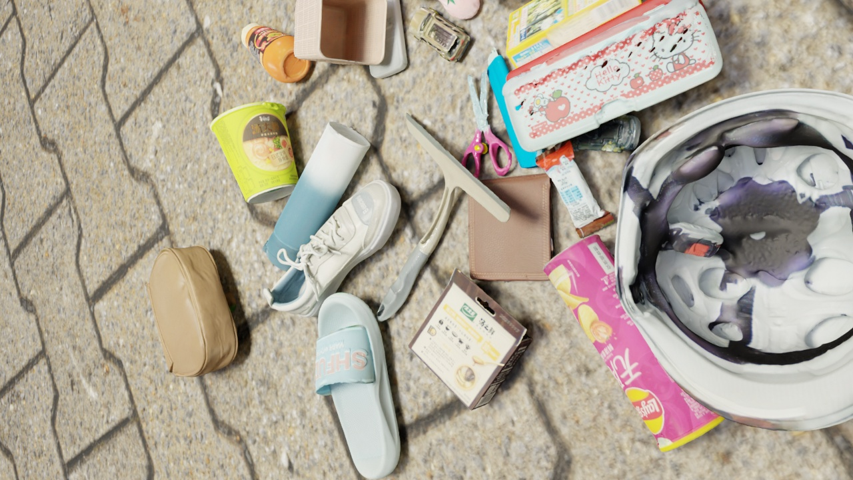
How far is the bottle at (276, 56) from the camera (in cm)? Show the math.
Edges: (252, 23), (301, 80)
Physical size across the view ≈ 11.2 cm
Apparent size = sqrt((301 - 252)^2 + (80 - 23)^2) = 75 px
Focal length ≈ 610 px
Depth = focal length * physical size / apparent size = 610 * 11.2 / 75 = 91.1 cm
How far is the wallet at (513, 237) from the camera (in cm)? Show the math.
Edges: (510, 176), (510, 281)
Physical size across the view ≈ 12.1 cm
Apparent size = 281 - 176 = 105 px
Depth = focal length * physical size / apparent size = 610 * 12.1 / 105 = 70.3 cm
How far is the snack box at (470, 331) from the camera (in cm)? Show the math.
Edges: (432, 309), (506, 377)
Physical size across the view ≈ 11.8 cm
Apparent size = sqrt((506 - 432)^2 + (377 - 309)^2) = 100 px
Depth = focal length * physical size / apparent size = 610 * 11.8 / 100 = 72.0 cm
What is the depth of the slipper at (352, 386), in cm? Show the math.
Edges: (337, 292), (371, 479)
Physical size across the view ≈ 24.9 cm
Apparent size = sqrt((371 - 337)^2 + (479 - 292)^2) = 190 px
Depth = focal length * physical size / apparent size = 610 * 24.9 / 190 = 79.9 cm
